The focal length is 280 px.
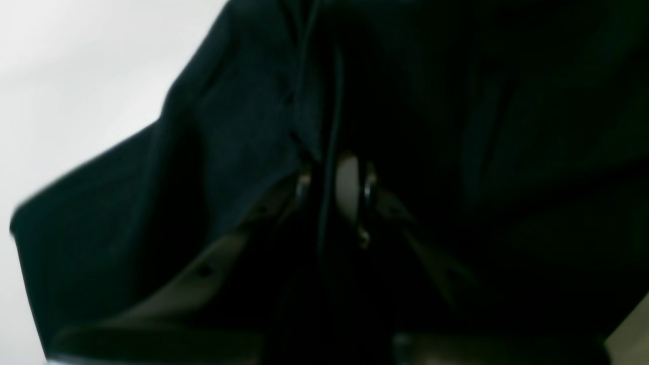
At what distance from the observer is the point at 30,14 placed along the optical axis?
0.551ft

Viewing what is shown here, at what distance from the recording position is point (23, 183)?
168mm

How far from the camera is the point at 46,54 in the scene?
0.17 metres

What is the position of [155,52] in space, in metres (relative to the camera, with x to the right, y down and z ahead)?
(-0.102, -0.077, 0.160)

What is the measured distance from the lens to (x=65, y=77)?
166mm

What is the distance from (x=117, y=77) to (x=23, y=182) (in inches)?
3.54

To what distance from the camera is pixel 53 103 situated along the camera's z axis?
0.543 ft

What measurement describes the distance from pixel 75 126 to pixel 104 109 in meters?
0.02

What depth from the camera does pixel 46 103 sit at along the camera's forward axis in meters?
0.17

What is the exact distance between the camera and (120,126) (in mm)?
167

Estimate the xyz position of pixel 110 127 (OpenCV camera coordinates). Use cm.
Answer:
(-13.4, -3.6, 16.7)

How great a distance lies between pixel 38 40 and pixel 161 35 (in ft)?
0.28

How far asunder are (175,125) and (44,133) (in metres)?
0.09

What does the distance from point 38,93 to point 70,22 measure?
0.159ft

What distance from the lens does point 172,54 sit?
15.9cm

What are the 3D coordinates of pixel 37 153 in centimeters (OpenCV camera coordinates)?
(-18.0, -1.9, 16.6)

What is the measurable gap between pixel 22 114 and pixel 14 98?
0.042 ft

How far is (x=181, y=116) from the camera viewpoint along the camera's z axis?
0.15 metres
